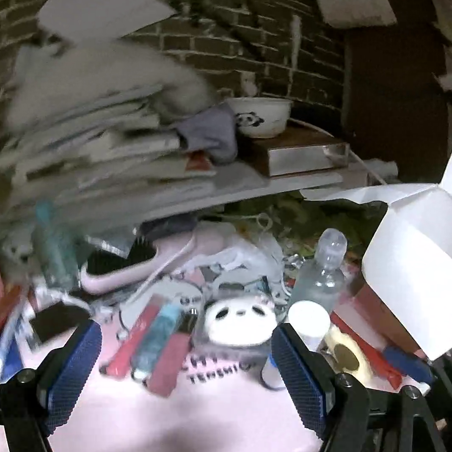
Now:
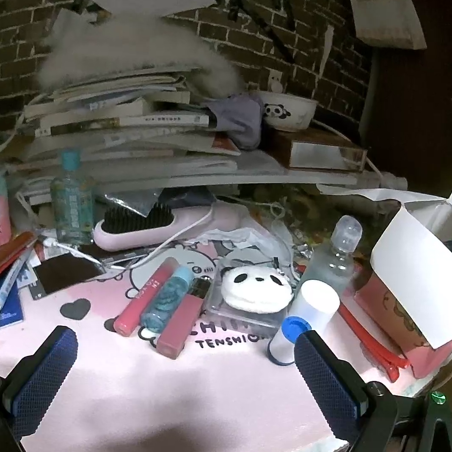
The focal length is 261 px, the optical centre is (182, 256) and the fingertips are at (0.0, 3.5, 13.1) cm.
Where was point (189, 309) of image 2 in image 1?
[177, 346]
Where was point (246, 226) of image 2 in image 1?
[233, 245]
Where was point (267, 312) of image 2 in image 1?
[252, 345]
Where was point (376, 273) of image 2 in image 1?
[368, 283]
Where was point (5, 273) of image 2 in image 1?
[3, 327]
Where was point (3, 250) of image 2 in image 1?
out of view
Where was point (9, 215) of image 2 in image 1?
out of view
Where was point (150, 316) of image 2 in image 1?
[140, 358]
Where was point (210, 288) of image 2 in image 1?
[197, 322]
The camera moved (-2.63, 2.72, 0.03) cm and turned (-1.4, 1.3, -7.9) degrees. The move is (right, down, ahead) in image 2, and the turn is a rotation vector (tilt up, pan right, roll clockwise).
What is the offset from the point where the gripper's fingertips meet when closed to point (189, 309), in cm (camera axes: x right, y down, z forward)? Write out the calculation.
Match in image 1: (177, 346)
Lens distortion: small
With the camera's turn undone = (177, 346) rotated by (1.4, -1.3, 7.9) degrees = (159, 337)
Disparity in x = 159 - 189 = -30 px
Pixels from centre = 159 - 182 = -23 px
Depth = (focal length * move right - pixels from centre * move ahead) / disparity = (261 * (-2.63) - (-23) * 0.03) / (-30) = (-686.43 - (-0.69)) / (-30) = -685.74 / (-30) = 22.9 cm
Right of the camera = (x - centre x) * depth / focal length = (189 - 182) * 22.9 / 261 = 0.6 cm
Down from the camera = (y - centre y) * depth / focal length = (309 - 256) * 22.9 / 261 = 4.7 cm
From the fingertips = (right, down, depth) - fingertips = (0.6, 4.7, 22.9) - (0.0, 3.5, 13.1) = (0.6, 1.2, 9.8) cm
Between the fingers? no
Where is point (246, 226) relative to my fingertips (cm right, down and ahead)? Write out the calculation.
Match in image 1: (233, 245)
Lens distortion: too large to triangulate
Depth: about 36.0 cm
Right of the camera: about 9.1 cm
Down from the camera: about -4.2 cm
From the fingertips = (right, down, depth) - fingertips = (9.1, -4.2, 36.0) - (0.0, 3.5, 13.1) = (9.1, -7.7, 22.9) cm
Between the fingers? no
